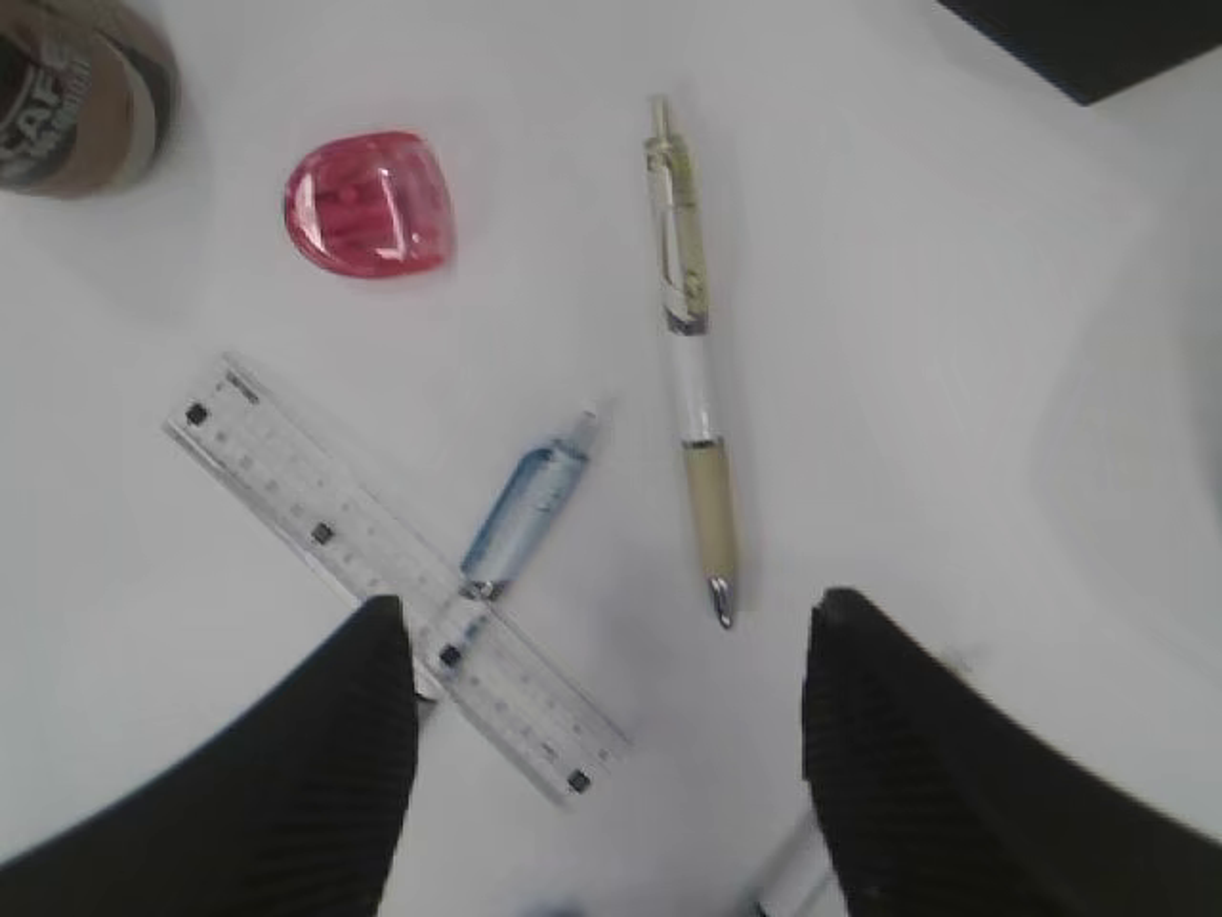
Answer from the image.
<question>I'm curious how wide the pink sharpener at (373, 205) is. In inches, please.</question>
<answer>I'd say 1.7in.</answer>
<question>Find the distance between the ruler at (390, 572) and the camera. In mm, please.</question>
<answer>Depth: 280mm.</answer>
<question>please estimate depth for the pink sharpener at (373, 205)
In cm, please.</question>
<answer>That's 25.2cm.</answer>
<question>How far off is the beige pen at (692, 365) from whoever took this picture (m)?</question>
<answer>Roughly 0.265m from the viewpoint.</answer>
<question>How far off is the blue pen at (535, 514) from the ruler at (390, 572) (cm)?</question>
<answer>I'd say 4.9cm.</answer>
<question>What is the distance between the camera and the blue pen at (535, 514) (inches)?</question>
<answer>Looks like 10.6in.</answer>
